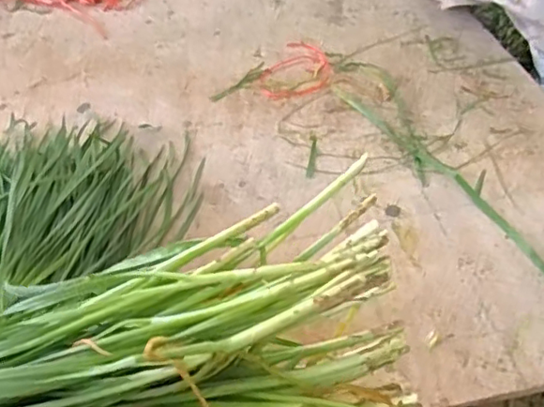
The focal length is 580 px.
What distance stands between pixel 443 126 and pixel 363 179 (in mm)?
135

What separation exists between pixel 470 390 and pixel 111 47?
737 mm

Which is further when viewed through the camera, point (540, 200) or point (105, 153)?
point (105, 153)

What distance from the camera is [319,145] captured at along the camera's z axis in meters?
0.714

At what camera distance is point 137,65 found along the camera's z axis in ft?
2.920

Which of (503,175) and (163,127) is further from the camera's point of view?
(163,127)

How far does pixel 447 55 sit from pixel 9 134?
60.5 centimetres

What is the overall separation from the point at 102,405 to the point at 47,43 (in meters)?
0.823

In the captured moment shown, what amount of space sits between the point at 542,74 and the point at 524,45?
0.060 metres

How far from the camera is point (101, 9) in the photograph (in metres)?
1.020

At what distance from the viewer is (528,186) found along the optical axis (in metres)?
0.627

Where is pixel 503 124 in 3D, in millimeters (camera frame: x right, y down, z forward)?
(279, -96, 702)

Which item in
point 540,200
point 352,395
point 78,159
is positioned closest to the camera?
point 352,395

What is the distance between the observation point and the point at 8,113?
0.816m

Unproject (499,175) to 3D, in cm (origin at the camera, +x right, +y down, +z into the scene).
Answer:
(25.1, -3.1, 64.3)

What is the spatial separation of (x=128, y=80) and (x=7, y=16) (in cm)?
34.0

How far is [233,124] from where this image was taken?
2.500 ft

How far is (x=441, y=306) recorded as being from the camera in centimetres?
53.6

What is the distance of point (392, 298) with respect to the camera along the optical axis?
1.777ft

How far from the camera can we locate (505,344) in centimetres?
50.2

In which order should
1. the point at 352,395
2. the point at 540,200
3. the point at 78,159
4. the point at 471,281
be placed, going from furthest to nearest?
1. the point at 78,159
2. the point at 540,200
3. the point at 471,281
4. the point at 352,395

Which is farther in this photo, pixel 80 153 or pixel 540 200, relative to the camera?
pixel 80 153

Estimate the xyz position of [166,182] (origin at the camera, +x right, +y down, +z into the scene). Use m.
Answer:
(-0.124, -0.025, 0.687)
